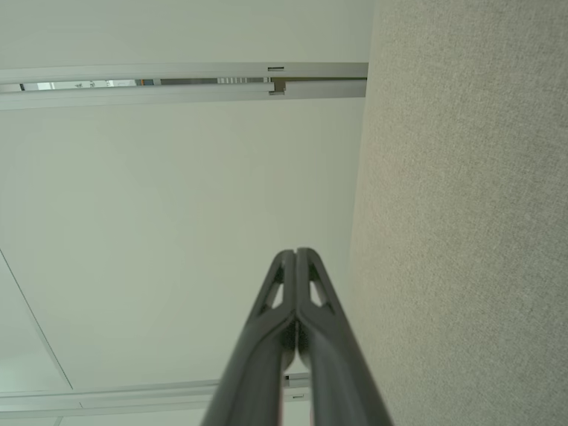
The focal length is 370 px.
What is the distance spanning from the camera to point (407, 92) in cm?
36.0

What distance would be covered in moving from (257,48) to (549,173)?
27.49 inches

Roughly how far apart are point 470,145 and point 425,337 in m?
0.189

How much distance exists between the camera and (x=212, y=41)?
77.5 cm

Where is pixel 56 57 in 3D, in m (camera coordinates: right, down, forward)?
(-0.469, -0.321, 0.764)

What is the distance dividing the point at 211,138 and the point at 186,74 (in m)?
0.145

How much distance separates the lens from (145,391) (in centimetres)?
120.2

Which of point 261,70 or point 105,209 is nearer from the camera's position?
point 261,70

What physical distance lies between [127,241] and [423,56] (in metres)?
0.859

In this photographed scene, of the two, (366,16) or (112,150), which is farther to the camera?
(112,150)

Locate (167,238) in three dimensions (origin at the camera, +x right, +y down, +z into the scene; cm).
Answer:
(-30.7, 7.0, 97.6)

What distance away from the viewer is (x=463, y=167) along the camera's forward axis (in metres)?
0.274

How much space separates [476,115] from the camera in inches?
10.07

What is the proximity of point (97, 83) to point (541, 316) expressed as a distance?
868 millimetres

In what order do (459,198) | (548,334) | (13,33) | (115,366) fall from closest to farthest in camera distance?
(548,334) → (459,198) → (13,33) → (115,366)

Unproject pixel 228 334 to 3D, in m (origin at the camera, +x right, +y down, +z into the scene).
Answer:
(-0.174, 0.387, 1.152)

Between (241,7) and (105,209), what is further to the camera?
(105,209)

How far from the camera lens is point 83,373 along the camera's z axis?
45.99 inches

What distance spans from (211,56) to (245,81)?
0.087m

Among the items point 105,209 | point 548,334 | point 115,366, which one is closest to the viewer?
point 548,334

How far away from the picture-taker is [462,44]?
26.7 centimetres

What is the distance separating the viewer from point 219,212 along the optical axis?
954 mm

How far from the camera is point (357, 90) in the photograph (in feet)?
2.746
